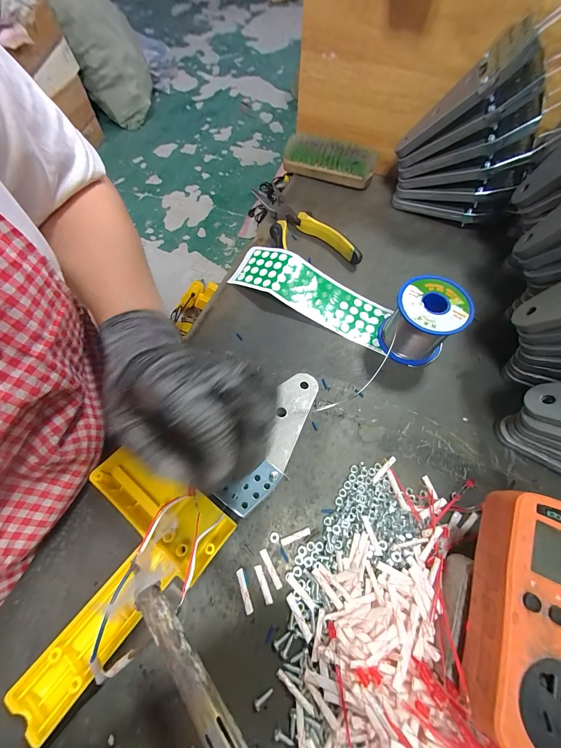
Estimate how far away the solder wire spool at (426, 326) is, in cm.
27.5
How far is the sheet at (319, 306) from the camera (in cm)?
31.6
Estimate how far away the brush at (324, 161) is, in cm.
40.4
